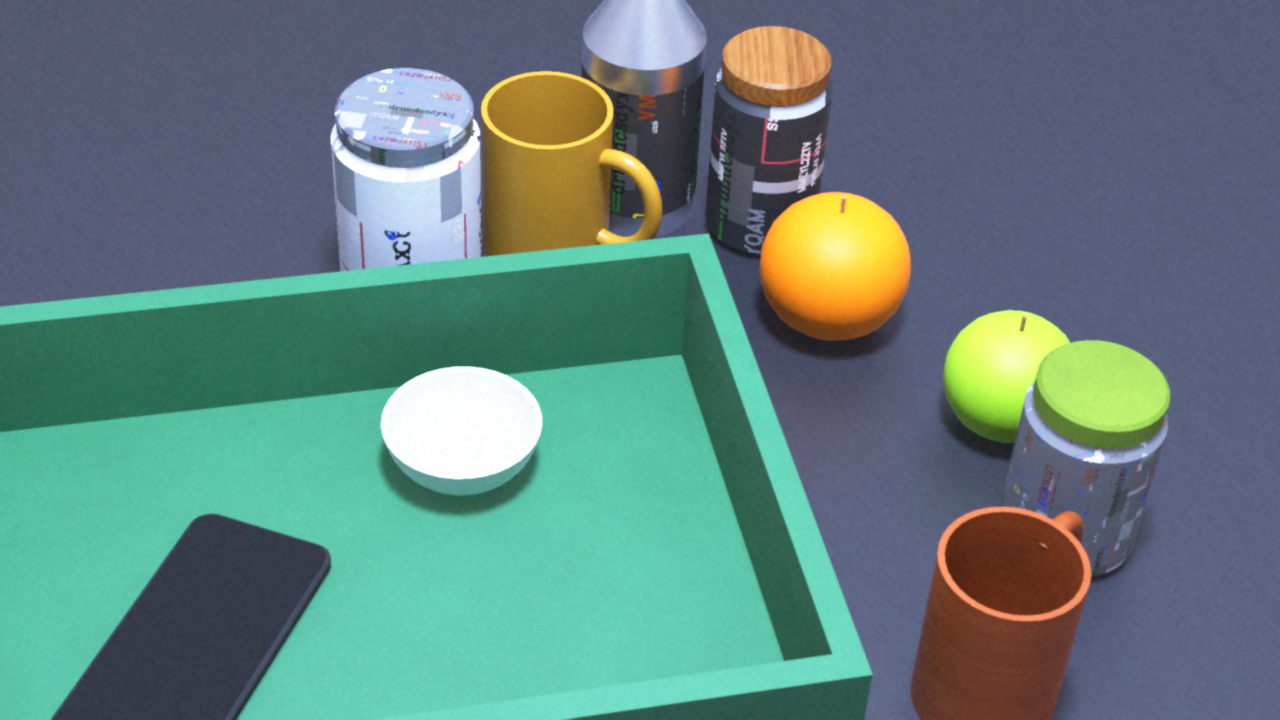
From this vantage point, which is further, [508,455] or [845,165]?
[845,165]

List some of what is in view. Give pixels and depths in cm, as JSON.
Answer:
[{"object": "bowl", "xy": [461, 429], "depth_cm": 108.0}]

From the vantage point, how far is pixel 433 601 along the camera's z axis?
39.36 inches

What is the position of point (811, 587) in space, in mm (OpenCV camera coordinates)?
(76, 100, 920)

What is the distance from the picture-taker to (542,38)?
1361 mm

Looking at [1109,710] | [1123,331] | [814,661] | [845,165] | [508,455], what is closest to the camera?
[814,661]

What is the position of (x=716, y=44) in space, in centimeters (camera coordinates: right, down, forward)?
(5.0, -20.6, 136.5)

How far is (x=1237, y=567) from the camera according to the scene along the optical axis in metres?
1.041

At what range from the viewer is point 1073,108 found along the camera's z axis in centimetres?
132.8

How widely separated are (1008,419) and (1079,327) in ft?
0.433

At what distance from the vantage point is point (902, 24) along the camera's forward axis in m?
1.391

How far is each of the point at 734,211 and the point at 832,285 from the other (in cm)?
10.5

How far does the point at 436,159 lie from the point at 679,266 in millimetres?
138

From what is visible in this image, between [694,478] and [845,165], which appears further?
[845,165]

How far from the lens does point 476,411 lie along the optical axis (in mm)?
1081

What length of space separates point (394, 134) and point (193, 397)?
0.172 m

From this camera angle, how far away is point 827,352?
114.7cm

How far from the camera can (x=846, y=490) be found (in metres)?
1.070
